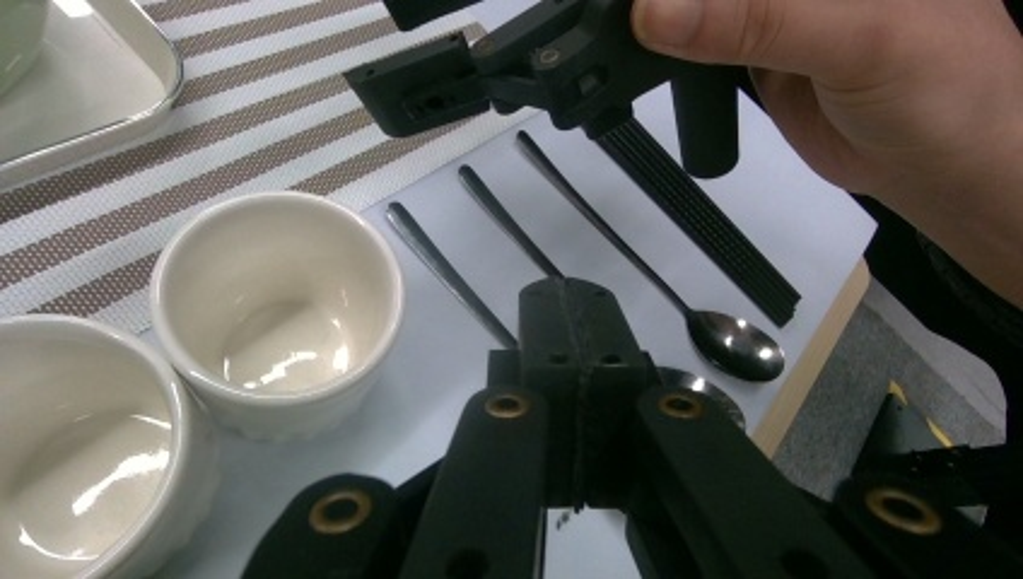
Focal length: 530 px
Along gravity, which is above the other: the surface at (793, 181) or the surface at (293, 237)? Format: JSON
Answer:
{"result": "surface at (293, 237)"}
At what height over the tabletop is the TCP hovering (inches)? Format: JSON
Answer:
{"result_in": 4.4}
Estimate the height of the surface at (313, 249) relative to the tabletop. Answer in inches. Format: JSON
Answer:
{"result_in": 1.9}
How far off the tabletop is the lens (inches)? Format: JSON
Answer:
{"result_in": 8.2}
